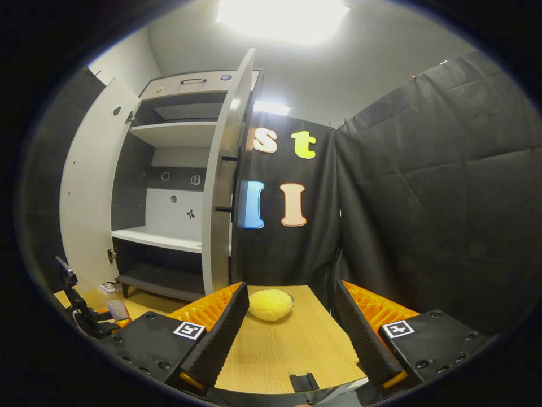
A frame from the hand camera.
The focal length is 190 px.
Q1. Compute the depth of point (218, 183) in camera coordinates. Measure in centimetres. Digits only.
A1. 31.1

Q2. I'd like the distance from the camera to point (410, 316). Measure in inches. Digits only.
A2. 2.5

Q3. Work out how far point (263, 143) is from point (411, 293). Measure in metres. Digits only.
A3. 1.272

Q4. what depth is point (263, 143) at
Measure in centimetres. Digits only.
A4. 113.9

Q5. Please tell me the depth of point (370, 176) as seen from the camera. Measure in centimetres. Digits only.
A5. 88.5

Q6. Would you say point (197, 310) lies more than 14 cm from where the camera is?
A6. No.

